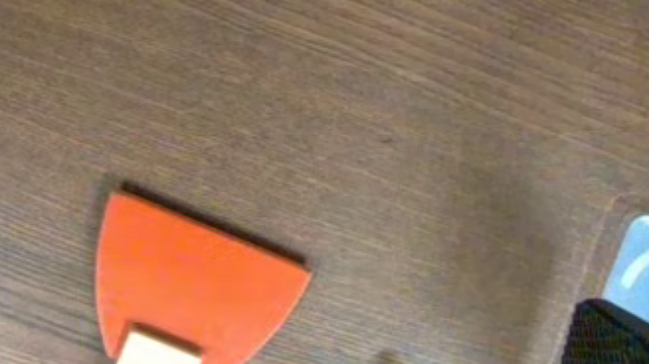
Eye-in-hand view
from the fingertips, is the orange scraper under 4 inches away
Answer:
Nope.
